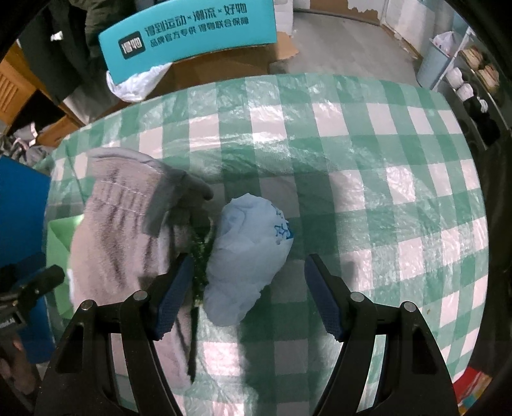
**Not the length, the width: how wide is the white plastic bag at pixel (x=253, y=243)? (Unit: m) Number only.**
0.044

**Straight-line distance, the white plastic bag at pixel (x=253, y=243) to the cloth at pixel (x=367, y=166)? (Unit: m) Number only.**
0.124

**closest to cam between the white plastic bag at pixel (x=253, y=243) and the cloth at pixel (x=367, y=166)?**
white plastic bag

